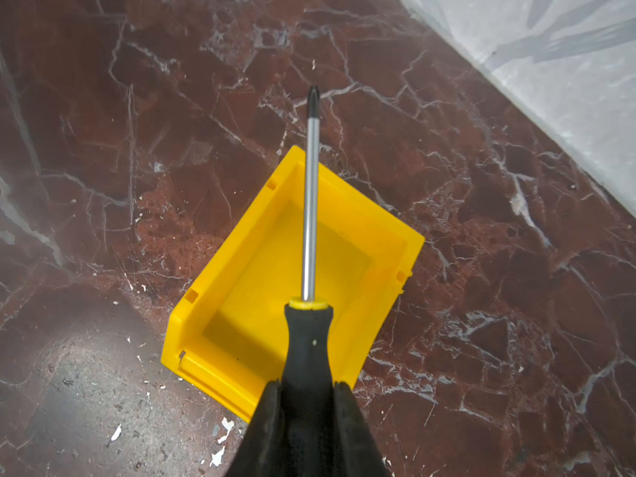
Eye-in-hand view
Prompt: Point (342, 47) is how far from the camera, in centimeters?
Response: 32.1 cm

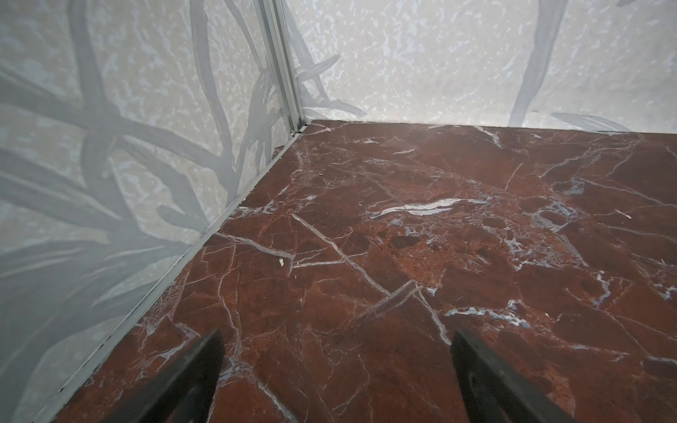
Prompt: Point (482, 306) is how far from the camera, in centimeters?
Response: 18.0 cm

